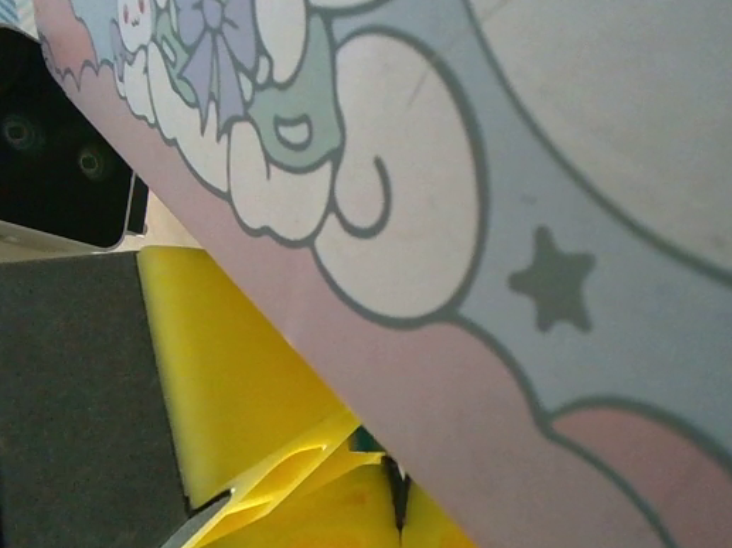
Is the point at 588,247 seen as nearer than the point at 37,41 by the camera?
Yes

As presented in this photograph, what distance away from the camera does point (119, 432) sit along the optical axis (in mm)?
76

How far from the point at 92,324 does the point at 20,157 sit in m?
0.07

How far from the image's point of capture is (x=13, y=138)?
12.6cm

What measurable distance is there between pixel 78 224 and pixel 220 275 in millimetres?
78

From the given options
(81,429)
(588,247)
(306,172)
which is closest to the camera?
(588,247)

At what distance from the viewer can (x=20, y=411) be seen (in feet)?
0.27

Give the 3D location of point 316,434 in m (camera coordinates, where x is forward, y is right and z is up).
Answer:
(0.075, -0.007, -0.022)

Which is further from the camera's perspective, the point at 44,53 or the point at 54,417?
the point at 44,53

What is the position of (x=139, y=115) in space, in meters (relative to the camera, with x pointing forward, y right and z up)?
(0.083, -0.033, 0.023)

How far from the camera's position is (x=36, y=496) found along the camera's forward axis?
76 mm

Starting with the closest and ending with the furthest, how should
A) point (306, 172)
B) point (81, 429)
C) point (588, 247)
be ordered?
1. point (588, 247)
2. point (306, 172)
3. point (81, 429)

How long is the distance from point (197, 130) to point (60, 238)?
0.08 meters

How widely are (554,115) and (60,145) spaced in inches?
5.18

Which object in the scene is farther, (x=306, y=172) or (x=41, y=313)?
(x=41, y=313)

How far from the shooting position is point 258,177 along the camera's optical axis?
62mm

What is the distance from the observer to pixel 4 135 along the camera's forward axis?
0.409 ft

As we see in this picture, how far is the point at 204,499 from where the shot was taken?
7.0cm

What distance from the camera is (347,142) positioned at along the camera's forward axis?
49mm

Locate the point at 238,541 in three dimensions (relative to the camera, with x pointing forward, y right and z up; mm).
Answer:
(68, -16, -33)

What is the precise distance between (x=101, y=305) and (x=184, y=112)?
31 mm

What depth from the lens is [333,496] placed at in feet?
0.26
